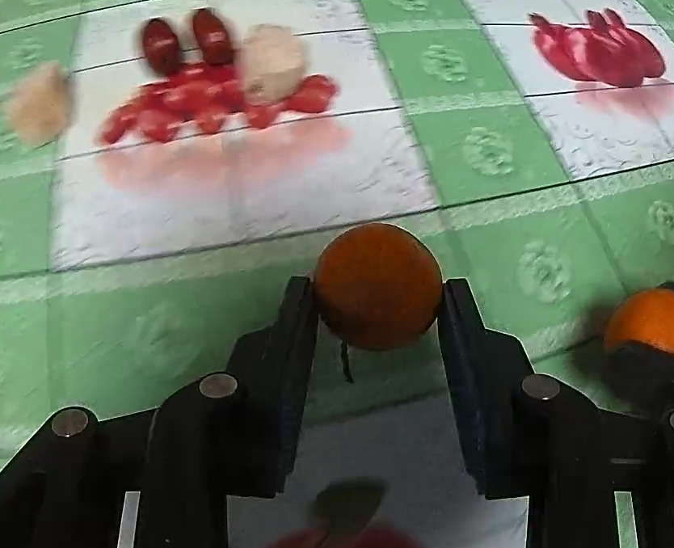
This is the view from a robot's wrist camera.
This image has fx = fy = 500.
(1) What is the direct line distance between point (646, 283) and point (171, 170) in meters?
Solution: approx 0.179 metres
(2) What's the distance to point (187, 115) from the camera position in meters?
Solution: It's about 0.177 metres away.
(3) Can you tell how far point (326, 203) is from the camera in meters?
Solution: Somewhere near 0.166 metres.
